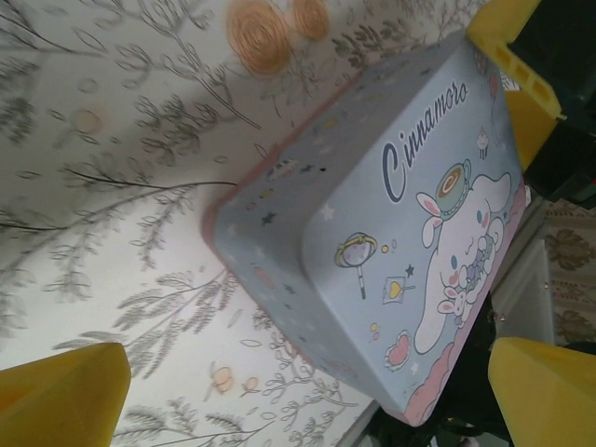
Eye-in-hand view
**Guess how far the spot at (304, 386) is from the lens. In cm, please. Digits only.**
22.2

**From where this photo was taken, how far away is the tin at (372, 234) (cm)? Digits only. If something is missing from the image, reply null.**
13.6

